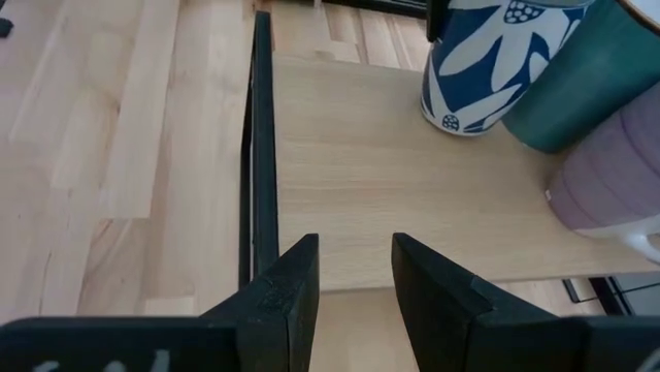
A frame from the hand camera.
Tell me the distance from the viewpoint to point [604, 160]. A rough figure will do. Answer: 23 cm
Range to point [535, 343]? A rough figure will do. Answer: 4 cm
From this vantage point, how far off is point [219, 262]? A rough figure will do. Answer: 33 cm
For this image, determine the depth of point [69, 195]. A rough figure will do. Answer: 33 cm
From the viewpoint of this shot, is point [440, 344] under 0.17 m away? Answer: yes
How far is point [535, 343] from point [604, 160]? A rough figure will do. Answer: 25 cm
